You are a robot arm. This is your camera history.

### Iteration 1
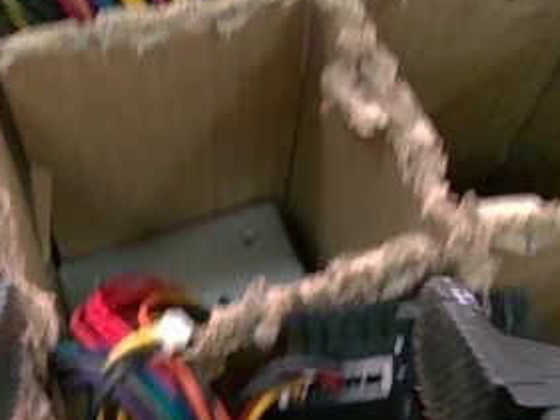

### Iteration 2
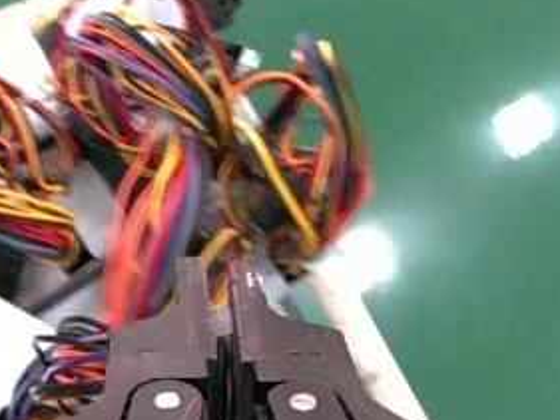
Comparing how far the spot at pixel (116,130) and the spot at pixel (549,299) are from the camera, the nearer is the spot at pixel (116,130).
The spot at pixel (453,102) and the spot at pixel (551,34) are 527 mm apart.
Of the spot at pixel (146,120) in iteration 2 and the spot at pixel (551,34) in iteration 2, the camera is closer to the spot at pixel (146,120) in iteration 2.
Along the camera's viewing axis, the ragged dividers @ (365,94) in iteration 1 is 226 mm out.
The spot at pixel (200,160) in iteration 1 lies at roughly 275 mm from the camera.
